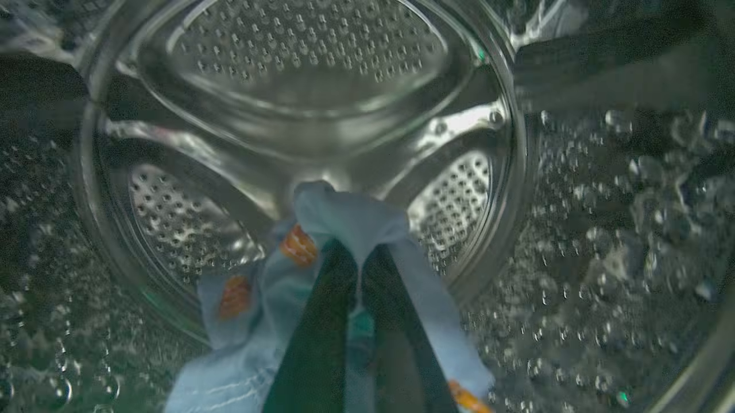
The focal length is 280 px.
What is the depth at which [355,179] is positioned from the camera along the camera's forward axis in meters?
0.336
